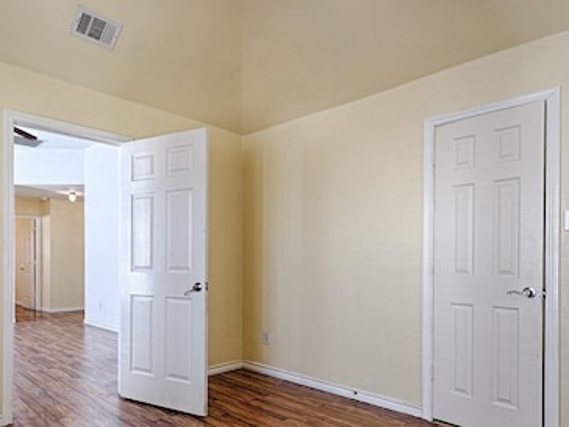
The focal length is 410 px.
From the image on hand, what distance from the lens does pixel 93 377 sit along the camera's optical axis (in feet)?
12.1

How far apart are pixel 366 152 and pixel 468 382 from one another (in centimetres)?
190

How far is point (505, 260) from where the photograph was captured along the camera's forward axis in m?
2.92

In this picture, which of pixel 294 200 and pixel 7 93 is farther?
pixel 294 200

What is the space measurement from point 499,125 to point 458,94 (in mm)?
375

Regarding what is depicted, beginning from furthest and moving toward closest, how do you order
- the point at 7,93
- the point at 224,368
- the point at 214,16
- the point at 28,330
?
the point at 28,330 > the point at 224,368 > the point at 214,16 > the point at 7,93

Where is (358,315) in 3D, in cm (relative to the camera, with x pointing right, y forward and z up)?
(60, 352, -87)

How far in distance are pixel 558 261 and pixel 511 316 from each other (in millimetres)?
431

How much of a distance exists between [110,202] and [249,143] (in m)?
3.36

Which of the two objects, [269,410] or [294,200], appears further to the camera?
[294,200]

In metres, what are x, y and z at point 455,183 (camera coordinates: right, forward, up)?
(1.17, 3.16, 0.18)

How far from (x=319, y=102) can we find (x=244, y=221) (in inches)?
55.5

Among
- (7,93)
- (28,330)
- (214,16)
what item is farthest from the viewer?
(28,330)

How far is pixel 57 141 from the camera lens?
6.32 metres

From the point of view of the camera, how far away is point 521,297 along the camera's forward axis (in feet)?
9.29

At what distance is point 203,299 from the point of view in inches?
118

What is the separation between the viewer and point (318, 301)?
380 centimetres

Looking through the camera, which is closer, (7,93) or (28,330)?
(7,93)

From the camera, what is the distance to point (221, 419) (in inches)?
112

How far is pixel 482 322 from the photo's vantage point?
2955 millimetres

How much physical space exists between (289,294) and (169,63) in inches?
91.8

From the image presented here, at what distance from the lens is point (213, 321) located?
4011mm

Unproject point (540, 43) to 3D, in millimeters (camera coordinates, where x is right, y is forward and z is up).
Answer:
(1527, 2913, 1016)
